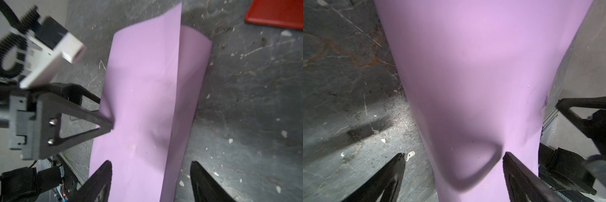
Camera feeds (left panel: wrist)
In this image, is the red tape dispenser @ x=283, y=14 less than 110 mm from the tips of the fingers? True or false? False
